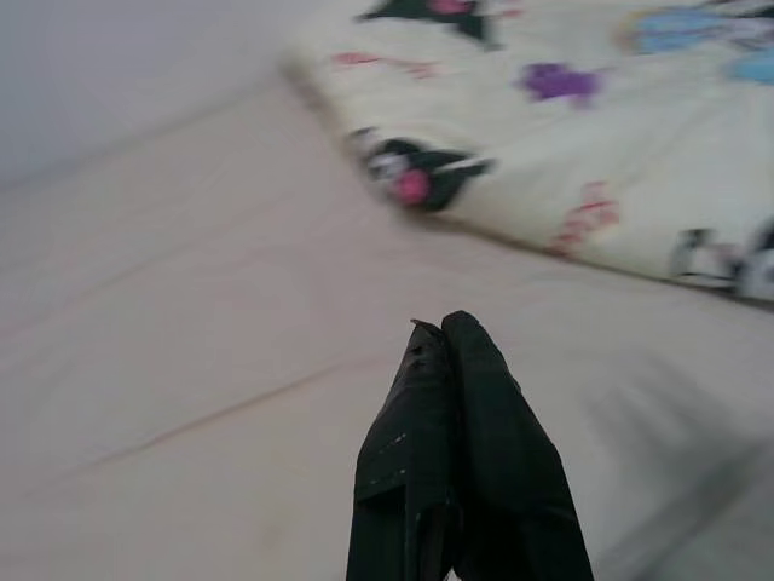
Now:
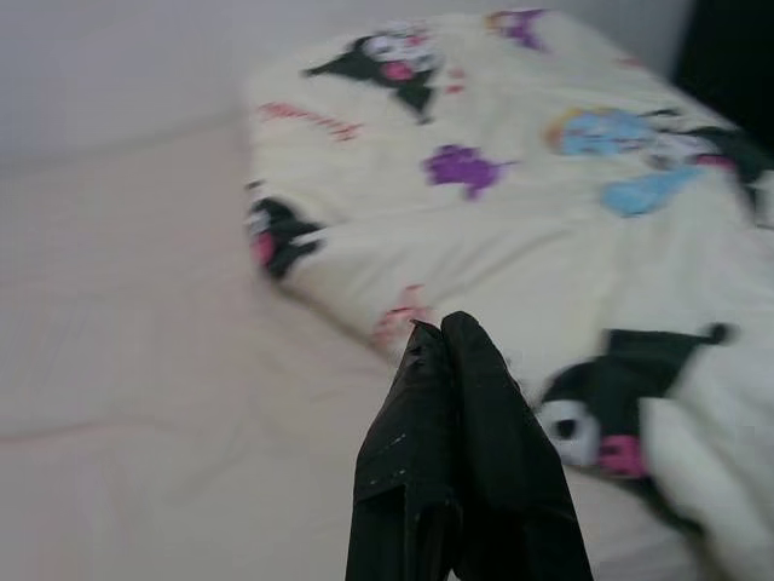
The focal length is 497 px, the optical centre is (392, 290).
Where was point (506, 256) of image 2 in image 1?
[670, 139]
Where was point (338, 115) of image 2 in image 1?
[407, 55]
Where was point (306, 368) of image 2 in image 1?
[495, 286]
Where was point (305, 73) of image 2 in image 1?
[357, 19]
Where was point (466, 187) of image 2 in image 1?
[572, 97]
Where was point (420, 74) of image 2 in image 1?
[467, 5]
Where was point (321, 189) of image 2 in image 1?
[433, 123]
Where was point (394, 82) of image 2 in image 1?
[447, 16]
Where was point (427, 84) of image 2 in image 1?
[475, 13]
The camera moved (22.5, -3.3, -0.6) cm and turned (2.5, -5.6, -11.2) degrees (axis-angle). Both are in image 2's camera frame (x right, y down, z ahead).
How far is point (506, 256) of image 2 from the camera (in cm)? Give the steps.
Match in image 1: (670, 139)
Lens distortion: small
Without the rotation = (670, 139) rotated by (-2.5, 5.6, 11.2) degrees = (758, 218)
Shift in x = 758 − 506 = 252 px
Pixels from centre = 758 − 392 = 366 px
Depth = (focal length × move right − pixels from centre × move ahead) ÷ shift = (497 × 22.5 − 366 × (-0.6)) ÷ 252 = (11182.5 − (-219.6)) ÷ 252 = 11402.1 ÷ 252 = 45.2 cm
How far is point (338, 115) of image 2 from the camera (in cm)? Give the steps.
Match in image 1: (407, 55)
Lens distortion: small
Without the rotation = (407, 55) rotated by (-2.5, 5.6, 11.2) degrees = (498, 90)
Shift in x = 498 − 338 = 160 px
Pixels from centre = 498 − 392 = 106 px
Depth = (focal length × move right − pixels from centre × move ahead) ÷ shift = (497 × 22.5 − 106 × (-0.6)) ÷ 160 = (11182.5 − (-63.6)) ÷ 160 = 11246.1 ÷ 160 = 70.3 cm
